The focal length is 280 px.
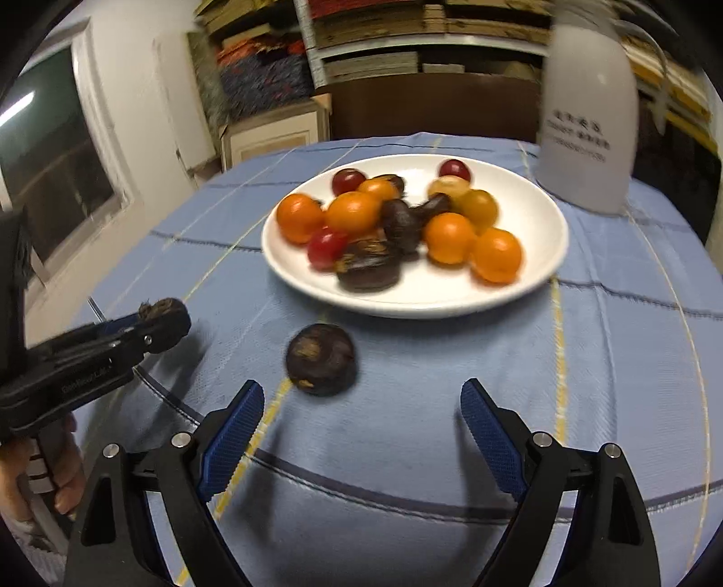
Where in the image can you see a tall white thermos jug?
[588,122]

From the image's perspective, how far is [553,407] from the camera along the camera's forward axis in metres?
0.116

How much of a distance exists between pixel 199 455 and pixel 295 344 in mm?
82

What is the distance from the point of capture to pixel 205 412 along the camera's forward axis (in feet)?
0.482

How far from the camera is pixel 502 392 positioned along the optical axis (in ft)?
0.427

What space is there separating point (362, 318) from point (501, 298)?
89 mm

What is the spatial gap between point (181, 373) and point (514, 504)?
0.735 feet

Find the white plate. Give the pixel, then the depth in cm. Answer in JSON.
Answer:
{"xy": [538, 271], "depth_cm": 14.5}

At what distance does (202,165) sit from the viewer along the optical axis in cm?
113.3

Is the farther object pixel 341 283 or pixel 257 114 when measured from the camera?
pixel 257 114

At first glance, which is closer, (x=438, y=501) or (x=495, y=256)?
(x=438, y=501)

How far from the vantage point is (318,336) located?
5.50 inches

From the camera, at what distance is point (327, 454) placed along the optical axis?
124 millimetres

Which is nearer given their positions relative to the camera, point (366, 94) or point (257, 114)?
point (366, 94)

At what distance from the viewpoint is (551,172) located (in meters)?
0.259

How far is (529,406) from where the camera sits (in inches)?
4.75

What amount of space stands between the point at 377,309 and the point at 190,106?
1.560 metres

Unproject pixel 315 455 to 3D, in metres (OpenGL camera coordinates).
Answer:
(-0.024, -0.074, -0.124)

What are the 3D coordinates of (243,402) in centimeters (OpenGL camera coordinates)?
(-4.5, -3.6, -9.3)
